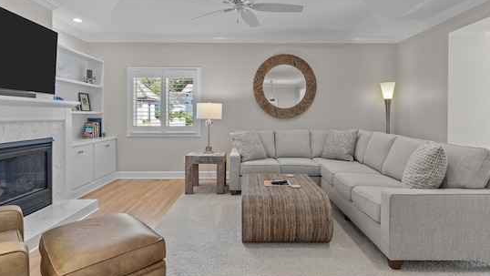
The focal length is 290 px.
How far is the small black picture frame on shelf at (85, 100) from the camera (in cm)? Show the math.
Edge pixels: (83, 92), (85, 111)
True size ≈ 32.6 cm
Size in the image = √((85 − 83)² + (111 − 92)²) = 19 px
Depth = focal length × true size ÷ size in the image = 290 × 32.6 ÷ 19 = 497.6 cm
